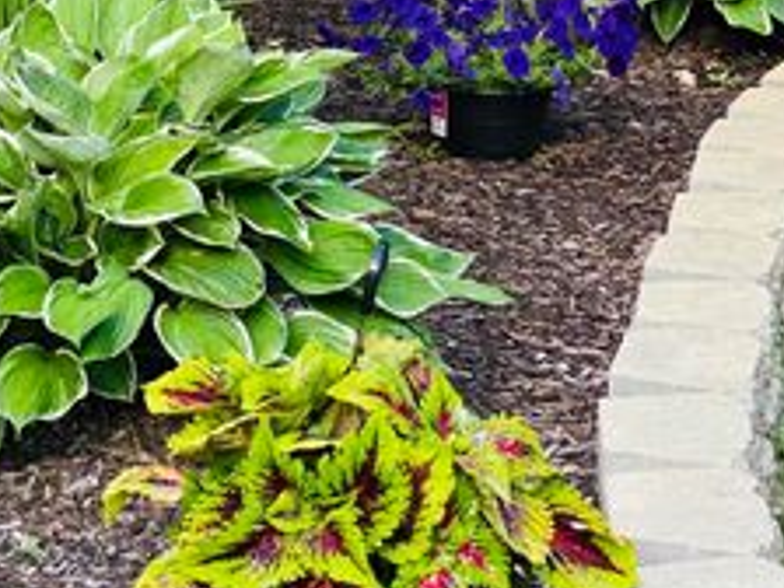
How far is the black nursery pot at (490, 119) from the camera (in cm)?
494.1
